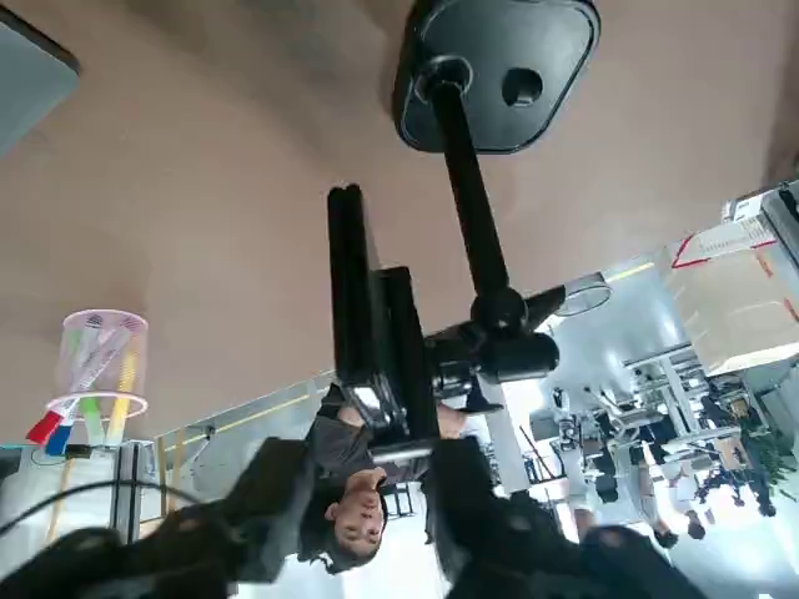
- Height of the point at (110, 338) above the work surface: 0.032 m.
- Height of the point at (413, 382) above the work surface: 0.218 m.
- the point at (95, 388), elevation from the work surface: 0.088 m.
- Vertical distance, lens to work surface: 0.277 m.
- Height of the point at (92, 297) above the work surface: 0.000 m.
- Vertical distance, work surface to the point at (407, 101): 0.017 m.
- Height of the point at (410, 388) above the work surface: 0.220 m.
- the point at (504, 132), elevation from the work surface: 0.019 m.
